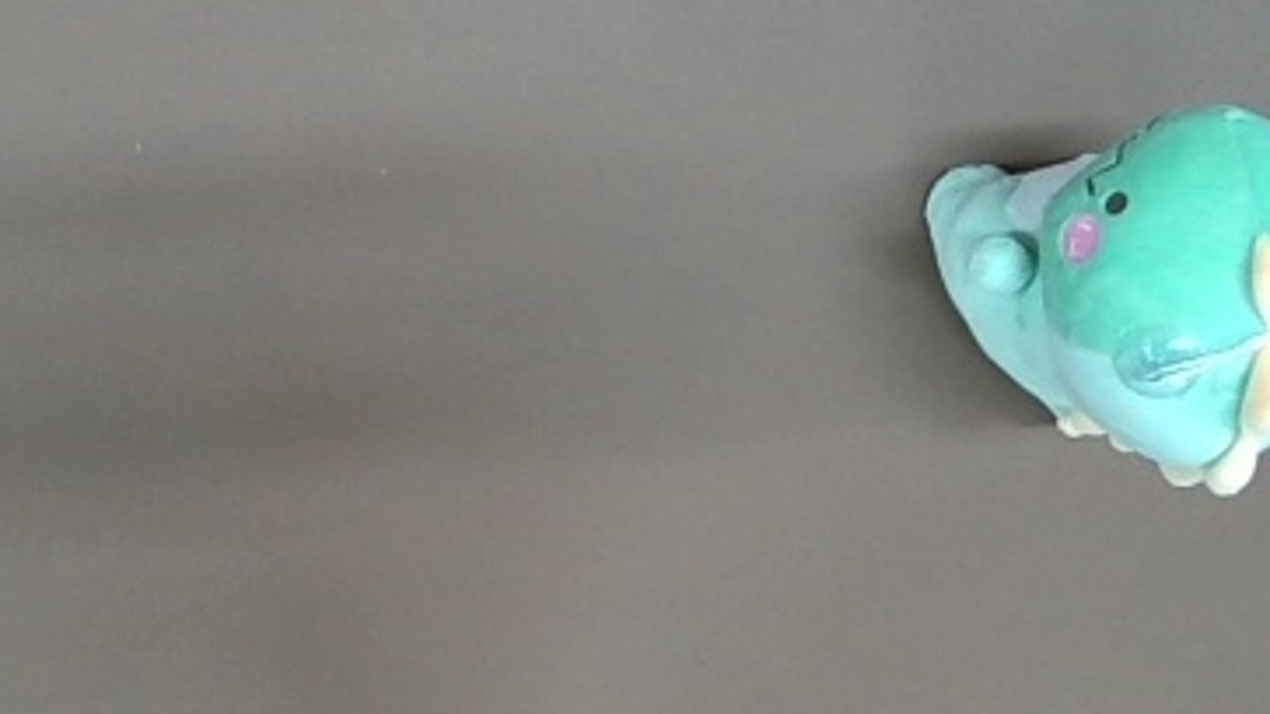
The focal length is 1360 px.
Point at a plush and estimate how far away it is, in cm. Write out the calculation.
Position in the image: (1166, 281)
Edges: (1121, 140), (1213, 492)
Size in the image = √((1213 − 1121)² + (492 − 140)²) = 364 px
Physical size ≈ 12.7 cm
Distance from the camera = focal length × physical size / size in the image = 1360 × 12.7 / 364 = 47.5 cm
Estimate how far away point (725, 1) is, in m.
0.583
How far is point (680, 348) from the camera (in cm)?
62.8
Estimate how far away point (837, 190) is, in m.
0.604
